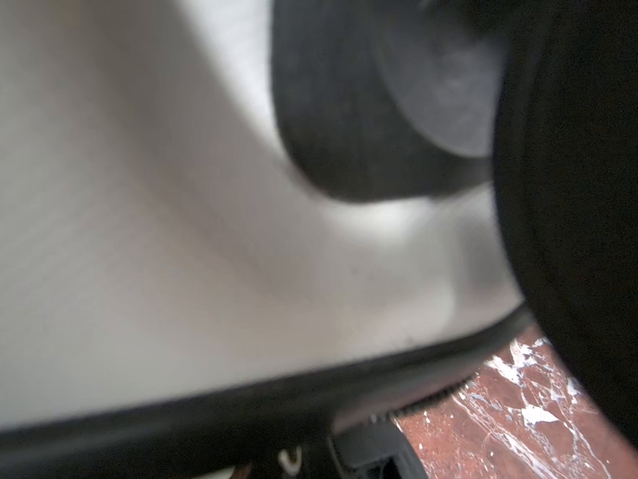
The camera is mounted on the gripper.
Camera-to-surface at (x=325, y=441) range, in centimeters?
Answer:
6.5 cm
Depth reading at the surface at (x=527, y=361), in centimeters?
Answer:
24.8 cm
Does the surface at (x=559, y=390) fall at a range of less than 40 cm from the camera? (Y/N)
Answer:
Y
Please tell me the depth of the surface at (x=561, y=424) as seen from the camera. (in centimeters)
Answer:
21.1 cm
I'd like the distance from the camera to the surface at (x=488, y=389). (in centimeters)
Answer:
21.7 cm
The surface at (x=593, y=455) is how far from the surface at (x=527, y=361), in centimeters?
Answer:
6.2 cm
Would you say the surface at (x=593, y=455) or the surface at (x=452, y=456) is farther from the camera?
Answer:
The surface at (x=593, y=455)
